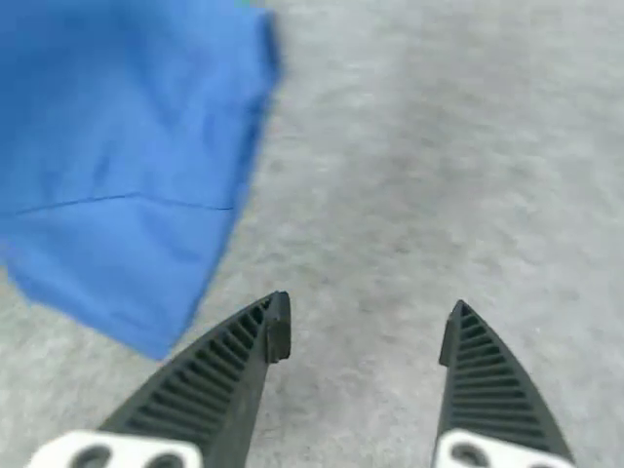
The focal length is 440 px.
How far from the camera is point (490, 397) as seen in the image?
0.090 m

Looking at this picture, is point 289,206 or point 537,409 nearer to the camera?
point 537,409

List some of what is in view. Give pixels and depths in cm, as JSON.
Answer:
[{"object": "bare grey table", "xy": [438, 146], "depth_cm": 31.1}, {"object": "blue shirt", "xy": [116, 146], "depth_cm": 27.2}]

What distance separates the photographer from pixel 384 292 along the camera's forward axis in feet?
1.010

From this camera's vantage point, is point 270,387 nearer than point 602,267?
Yes

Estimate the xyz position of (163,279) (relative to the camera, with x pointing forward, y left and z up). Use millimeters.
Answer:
(280, 100, -28)

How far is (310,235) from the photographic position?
29.6 cm

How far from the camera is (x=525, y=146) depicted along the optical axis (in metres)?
0.324

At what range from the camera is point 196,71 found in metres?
0.279

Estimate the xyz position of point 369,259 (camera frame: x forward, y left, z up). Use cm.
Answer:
(30.5, -3.3, -1.8)

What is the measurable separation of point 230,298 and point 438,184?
164mm

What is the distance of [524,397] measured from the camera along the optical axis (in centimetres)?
8.8

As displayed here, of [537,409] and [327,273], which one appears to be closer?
[537,409]

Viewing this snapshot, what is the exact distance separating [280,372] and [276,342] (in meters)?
0.185

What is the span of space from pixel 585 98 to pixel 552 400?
23.0 centimetres

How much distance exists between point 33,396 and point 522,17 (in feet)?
1.358

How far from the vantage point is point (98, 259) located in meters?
0.273

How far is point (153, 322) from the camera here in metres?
0.279
